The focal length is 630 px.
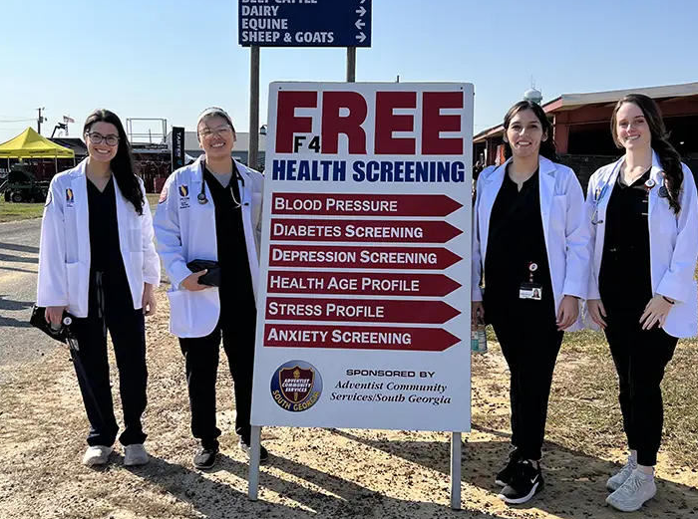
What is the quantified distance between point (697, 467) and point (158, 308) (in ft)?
20.1

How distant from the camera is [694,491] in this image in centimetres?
322

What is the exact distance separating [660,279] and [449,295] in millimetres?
971

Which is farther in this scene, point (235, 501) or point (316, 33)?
point (316, 33)

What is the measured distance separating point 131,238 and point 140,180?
0.37 m

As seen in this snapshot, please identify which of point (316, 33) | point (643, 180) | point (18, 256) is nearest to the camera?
point (643, 180)

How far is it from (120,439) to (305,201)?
1.77 metres

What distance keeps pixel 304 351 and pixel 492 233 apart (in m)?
1.10

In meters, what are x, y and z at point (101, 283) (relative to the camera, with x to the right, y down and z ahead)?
(-1.36, 0.13, 3.47)

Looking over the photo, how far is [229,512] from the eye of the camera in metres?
3.06

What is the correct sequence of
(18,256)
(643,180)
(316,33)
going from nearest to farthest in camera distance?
(643,180) → (316,33) → (18,256)

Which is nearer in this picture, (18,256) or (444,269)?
(444,269)

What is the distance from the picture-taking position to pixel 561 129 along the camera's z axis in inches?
912

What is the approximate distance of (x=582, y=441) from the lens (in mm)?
3865

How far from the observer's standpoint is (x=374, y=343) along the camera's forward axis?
122 inches

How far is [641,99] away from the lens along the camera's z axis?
2.97 metres

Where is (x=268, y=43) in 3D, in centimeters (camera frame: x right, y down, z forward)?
(-60, -162, 471)

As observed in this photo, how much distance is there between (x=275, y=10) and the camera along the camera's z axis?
4611 millimetres

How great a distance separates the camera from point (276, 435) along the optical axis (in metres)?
3.98

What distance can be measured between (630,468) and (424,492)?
1104 mm

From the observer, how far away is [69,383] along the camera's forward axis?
4.96 m

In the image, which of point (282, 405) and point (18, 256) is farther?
point (18, 256)

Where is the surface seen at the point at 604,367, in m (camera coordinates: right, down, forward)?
(2.20, 0.92, 5.31)
